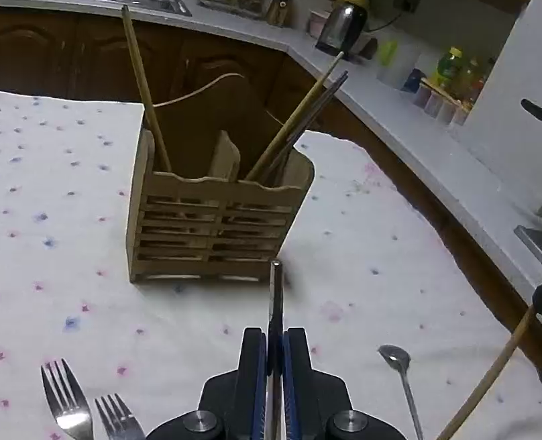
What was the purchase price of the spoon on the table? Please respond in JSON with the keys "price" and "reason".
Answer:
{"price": null, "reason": "The purchase price cannot be determined from a photograph."}
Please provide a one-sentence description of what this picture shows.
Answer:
The picture shows a kitchen scene in which a dark gripper is positioned over a table with a spotted white covering, on which stand a slatted holder containing sticks and several pieces of cutlery.
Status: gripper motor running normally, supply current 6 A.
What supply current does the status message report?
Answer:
The reported supply current is 6 A.
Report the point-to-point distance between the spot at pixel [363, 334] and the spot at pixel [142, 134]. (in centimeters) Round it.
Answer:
29
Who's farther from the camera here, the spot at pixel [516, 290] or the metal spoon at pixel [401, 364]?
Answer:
spot at pixel [516, 290]
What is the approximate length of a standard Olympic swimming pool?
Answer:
Approximately 50 metres.
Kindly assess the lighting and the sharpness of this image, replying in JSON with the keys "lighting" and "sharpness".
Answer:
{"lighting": "somewhat dim indoor lighting", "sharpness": "moderate, with the main objects recognisable and the background less detailed"}
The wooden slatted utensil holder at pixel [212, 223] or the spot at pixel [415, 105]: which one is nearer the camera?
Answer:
wooden slatted utensil holder at pixel [212, 223]
